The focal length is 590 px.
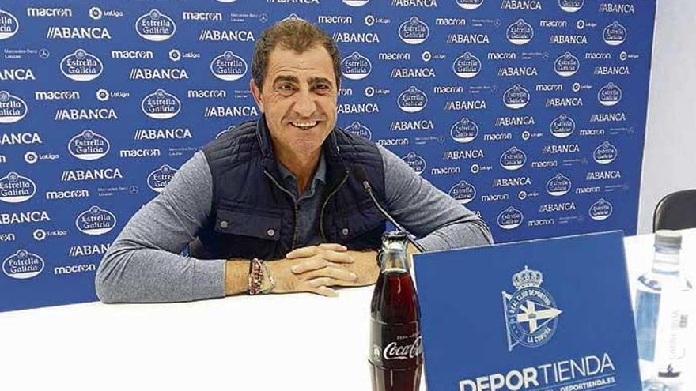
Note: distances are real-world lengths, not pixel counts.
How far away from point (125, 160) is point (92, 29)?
1.75 ft

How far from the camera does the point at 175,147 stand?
2.51 meters

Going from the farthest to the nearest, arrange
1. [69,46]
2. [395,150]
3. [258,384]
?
1. [395,150]
2. [69,46]
3. [258,384]

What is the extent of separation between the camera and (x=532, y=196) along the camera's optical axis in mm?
3195

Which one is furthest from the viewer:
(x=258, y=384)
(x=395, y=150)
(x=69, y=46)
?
(x=395, y=150)

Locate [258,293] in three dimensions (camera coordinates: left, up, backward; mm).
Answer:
(188, -205, -1226)

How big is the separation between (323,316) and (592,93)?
8.68ft

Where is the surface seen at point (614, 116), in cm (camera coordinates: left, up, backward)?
(-149, 44, -329)

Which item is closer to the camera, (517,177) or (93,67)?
(93,67)

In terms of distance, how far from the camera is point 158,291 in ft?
3.88

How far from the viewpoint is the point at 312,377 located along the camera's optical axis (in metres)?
0.86

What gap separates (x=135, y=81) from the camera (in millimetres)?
2402

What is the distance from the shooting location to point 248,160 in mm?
1479

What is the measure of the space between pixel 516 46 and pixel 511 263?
2.59 meters

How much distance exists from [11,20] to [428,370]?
2235mm

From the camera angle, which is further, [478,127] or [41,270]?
[478,127]

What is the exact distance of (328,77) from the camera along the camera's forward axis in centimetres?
150

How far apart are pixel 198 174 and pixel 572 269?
3.26 feet

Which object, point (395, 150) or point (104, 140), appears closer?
point (104, 140)

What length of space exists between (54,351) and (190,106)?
1.68m

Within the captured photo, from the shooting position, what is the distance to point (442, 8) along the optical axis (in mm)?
2805

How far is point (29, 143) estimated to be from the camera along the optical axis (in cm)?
230

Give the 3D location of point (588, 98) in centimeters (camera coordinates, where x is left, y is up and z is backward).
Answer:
(-131, 53, -320)
